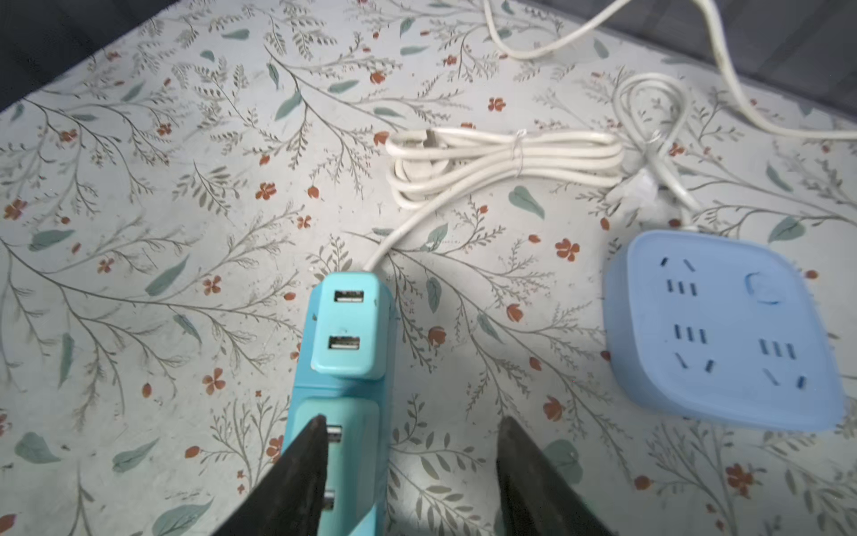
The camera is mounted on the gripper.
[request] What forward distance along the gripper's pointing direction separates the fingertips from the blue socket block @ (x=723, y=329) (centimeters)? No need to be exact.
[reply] ~6 centimeters
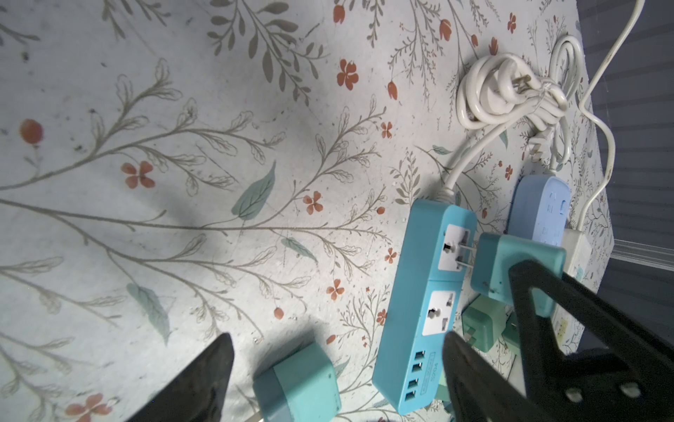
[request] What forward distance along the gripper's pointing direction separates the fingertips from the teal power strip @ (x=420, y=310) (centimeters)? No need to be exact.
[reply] ~7 centimeters
